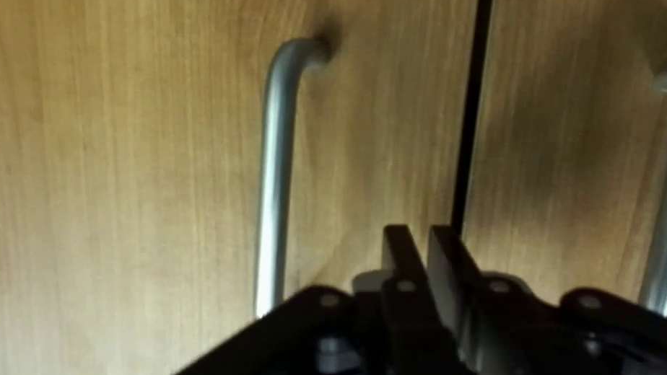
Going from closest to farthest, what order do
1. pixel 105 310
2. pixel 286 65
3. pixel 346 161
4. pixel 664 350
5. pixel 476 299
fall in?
pixel 664 350
pixel 476 299
pixel 286 65
pixel 346 161
pixel 105 310

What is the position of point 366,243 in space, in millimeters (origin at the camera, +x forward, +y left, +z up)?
(191, -12, -20)

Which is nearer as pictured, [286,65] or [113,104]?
[286,65]

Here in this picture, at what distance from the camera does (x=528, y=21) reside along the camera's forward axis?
0.166m

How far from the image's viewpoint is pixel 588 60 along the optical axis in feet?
0.534

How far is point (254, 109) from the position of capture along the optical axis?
0.636 ft

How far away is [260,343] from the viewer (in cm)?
10.2

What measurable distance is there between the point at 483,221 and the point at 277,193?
7.0 centimetres

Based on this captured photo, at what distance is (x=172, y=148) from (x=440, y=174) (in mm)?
103

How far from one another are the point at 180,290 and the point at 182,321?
0.046 ft

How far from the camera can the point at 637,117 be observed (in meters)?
0.162

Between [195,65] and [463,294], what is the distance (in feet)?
0.420

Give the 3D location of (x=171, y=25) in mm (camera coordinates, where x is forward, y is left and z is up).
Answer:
(199, 60, 60)

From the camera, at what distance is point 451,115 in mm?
175

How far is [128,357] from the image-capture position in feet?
0.762

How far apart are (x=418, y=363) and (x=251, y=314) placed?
0.130m

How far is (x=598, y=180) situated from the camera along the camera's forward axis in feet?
0.549

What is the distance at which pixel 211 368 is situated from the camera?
95 millimetres

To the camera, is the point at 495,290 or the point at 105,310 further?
the point at 105,310

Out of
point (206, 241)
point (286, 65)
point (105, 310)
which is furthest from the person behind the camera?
point (105, 310)

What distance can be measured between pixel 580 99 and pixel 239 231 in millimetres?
127

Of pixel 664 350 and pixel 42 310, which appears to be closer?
pixel 664 350

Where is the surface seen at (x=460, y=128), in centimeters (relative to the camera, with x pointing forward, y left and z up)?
(17.5, -4.2, 1.9)
